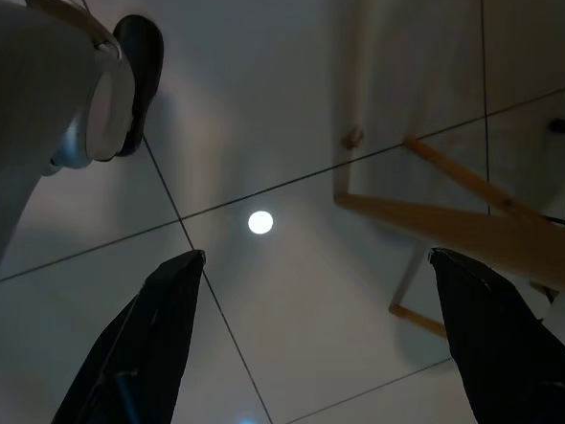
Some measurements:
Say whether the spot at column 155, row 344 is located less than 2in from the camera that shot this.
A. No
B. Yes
A
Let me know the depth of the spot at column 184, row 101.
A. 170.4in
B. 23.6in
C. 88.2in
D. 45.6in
B
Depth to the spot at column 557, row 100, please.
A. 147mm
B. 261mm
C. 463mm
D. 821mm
D
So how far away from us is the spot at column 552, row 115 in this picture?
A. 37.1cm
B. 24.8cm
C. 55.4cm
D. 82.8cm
D
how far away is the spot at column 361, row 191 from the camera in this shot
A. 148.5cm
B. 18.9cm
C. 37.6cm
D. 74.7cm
D
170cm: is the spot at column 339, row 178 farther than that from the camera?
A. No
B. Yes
A
